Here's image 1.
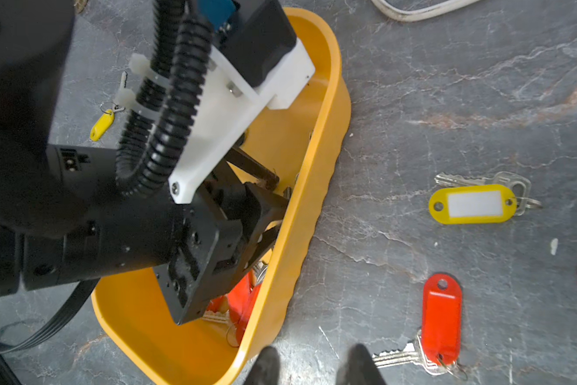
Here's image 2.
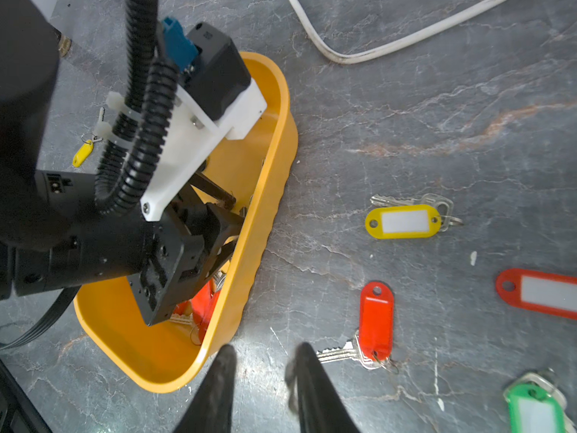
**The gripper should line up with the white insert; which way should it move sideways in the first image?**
Right

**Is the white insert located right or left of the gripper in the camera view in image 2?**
Right

